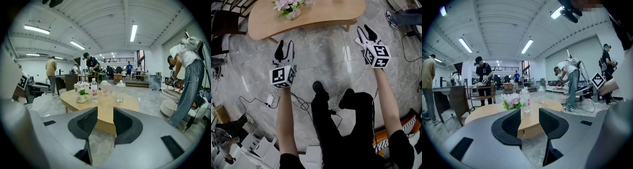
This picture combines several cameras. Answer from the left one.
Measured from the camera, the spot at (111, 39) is 2.4 m away.
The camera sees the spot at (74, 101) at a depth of 0.5 m.
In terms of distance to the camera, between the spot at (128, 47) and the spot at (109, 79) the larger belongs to the spot at (109, 79).
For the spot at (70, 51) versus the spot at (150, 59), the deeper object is the spot at (70, 51).
